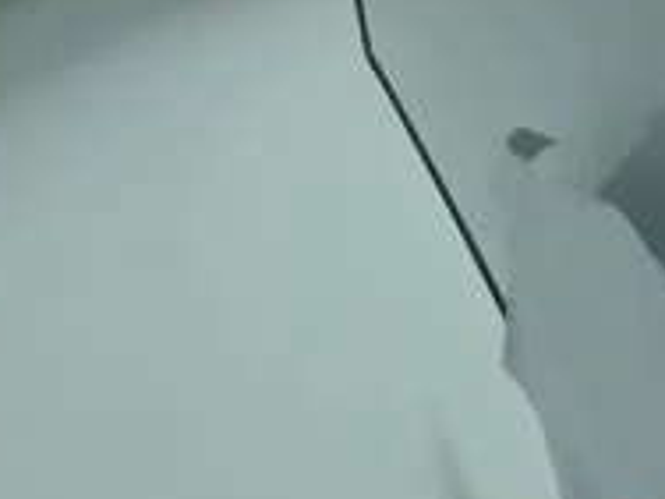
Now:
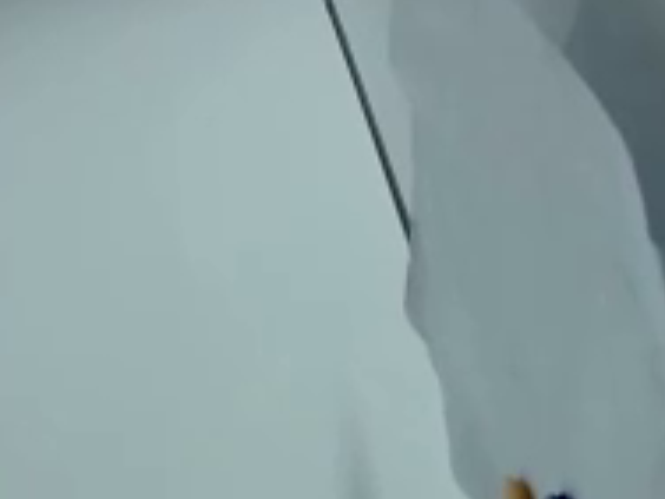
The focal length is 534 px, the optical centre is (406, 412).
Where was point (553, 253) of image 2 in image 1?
[656, 374]
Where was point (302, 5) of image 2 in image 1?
[329, 39]
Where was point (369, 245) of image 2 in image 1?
[434, 269]
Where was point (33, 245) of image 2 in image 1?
[117, 314]
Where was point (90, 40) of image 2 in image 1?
[129, 105]
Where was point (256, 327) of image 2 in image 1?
[341, 363]
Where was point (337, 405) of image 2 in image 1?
[428, 427]
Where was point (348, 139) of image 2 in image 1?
[396, 166]
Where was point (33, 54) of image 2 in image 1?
[77, 127]
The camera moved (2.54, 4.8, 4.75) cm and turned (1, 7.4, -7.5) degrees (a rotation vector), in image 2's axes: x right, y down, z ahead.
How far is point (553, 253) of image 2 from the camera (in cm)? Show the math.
Match in image 1: (656, 374)
Lens distortion: too large to triangulate
Depth ≈ 15.5 cm
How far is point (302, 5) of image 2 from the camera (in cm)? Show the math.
Match in image 1: (329, 39)
Lens distortion: too large to triangulate
Depth ≈ 115.5 cm
